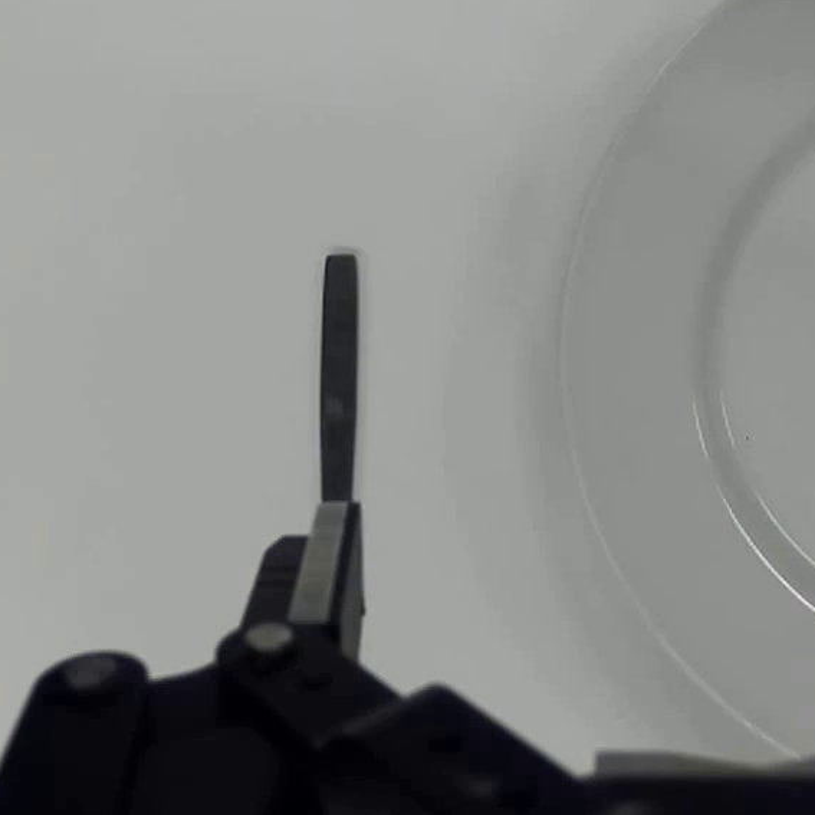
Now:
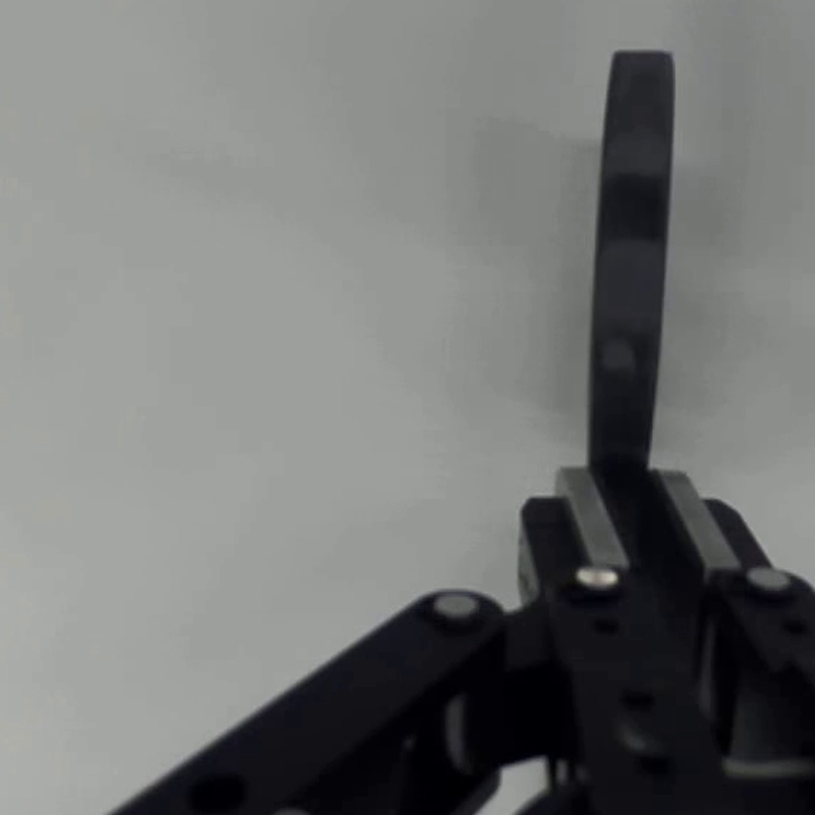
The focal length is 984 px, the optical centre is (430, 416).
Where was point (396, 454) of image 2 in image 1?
[113, 486]
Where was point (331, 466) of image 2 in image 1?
[75, 490]
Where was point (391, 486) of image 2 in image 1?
[108, 505]
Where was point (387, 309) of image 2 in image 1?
[117, 400]
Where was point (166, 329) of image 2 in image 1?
out of view
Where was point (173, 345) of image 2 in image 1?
out of view
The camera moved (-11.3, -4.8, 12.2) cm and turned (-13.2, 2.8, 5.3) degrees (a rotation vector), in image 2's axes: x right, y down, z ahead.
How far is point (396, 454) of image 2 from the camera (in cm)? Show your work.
In image 1: (113, 486)
Lens distortion: small
With the camera's turn undone = (113, 486) rotated by (13.2, -2.8, -5.3) degrees = (54, 290)
Shift in x = 54 − 396 = -342 px
Pixels from centre = 54 − 430 = -376 px
Depth = (focal length × move right − pixels from centre × move ahead) / shift = (984 × (-11.3) − (-376) × 12.2) / (-342) = (-11119.2 − (-4587.2)) / (-342) = -6532 / (-342) = 19.1 cm
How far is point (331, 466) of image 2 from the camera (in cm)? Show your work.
In image 1: (75, 490)
Lens distortion: small
With the camera's turn undone = (75, 490) rotated by (13.2, -2.8, -5.3) degrees = (15, 297)
Shift in x = 15 − 331 = -316 px
Pixels from centre = 15 − 430 = -415 px
Depth = (focal length × move right − pixels from centre × move ahead) / shift = (984 × (-11.3) − (-415) × 12.2) / (-316) = (-11119.2 − (-5063)) / (-316) = -6056.2 / (-316) = 19.2 cm
